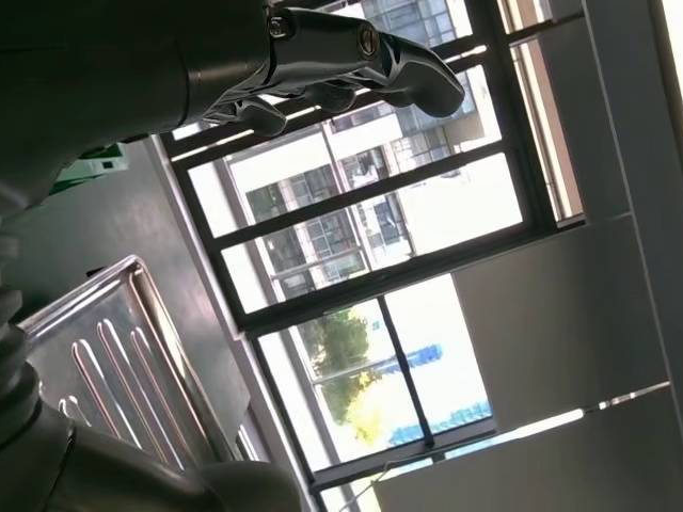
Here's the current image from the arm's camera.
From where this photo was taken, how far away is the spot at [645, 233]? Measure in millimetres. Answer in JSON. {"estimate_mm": 2344}
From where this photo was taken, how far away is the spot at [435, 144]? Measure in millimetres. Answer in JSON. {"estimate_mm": 2687}
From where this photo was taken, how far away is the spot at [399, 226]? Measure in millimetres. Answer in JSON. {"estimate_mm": 2809}
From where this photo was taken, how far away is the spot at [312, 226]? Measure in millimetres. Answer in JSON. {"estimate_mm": 2861}
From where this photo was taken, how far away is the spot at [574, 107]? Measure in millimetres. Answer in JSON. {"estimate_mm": 2488}
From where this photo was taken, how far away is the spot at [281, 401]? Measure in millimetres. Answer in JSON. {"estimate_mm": 3166}
